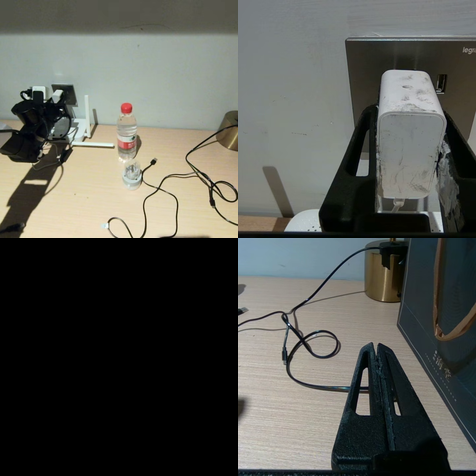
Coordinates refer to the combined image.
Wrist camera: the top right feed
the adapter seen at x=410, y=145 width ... 2.9 centimeters.
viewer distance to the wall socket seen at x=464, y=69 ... 12.8 centimeters.
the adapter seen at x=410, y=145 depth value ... 9.8 centimeters.
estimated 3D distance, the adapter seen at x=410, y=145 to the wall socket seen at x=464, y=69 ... 6.3 centimeters.
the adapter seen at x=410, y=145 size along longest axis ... 7.0 centimeters.
